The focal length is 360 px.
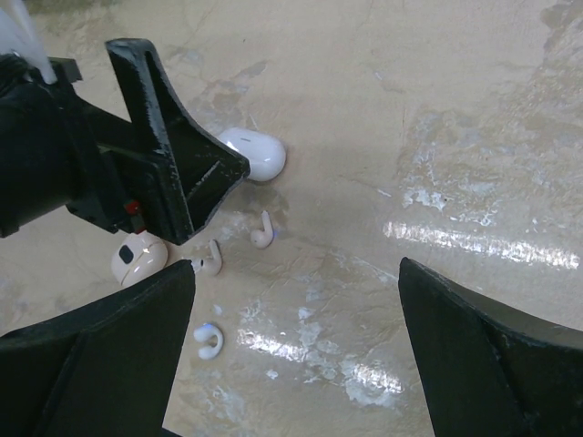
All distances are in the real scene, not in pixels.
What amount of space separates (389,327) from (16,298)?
39.4 centimetres

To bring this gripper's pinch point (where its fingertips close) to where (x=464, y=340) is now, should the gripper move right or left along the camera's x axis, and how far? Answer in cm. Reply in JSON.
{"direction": "right", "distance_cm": 4.3}

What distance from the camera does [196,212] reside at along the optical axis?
211mm

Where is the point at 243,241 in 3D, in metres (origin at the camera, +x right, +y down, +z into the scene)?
(-0.047, 0.015, 0.307)

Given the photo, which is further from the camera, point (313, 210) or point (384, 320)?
point (313, 210)

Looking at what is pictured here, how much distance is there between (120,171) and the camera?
0.614ft

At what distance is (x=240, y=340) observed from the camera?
29.3 centimetres

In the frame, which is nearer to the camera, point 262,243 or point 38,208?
point 38,208

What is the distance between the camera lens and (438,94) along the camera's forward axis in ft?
0.898

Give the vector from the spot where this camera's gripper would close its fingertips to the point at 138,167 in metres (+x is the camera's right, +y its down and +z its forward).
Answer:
(-0.077, -0.046, 0.025)

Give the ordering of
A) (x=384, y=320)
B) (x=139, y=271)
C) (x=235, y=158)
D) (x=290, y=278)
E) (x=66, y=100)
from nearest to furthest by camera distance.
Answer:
(x=66, y=100) → (x=235, y=158) → (x=384, y=320) → (x=290, y=278) → (x=139, y=271)

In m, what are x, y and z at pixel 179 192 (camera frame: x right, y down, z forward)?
(-0.060, -0.016, 0.182)

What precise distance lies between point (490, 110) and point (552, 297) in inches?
5.34

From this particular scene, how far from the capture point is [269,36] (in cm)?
33.5

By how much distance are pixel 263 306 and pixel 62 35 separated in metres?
0.425

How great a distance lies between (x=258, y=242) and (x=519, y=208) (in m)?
0.192

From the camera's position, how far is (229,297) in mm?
303

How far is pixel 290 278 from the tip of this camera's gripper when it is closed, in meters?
0.141

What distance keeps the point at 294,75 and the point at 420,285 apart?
0.254 m

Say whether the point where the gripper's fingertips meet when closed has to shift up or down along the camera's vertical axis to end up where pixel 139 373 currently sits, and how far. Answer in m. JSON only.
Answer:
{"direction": "down", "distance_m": 0.023}

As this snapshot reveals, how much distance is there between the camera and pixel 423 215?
0.262m

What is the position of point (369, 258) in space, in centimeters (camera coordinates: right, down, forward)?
(5.3, 2.6, 27.0)

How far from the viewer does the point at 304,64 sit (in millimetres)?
317

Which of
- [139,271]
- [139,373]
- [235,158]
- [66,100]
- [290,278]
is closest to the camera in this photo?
[139,373]

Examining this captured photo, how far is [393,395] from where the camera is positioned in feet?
0.815

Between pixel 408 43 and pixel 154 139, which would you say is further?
pixel 408 43
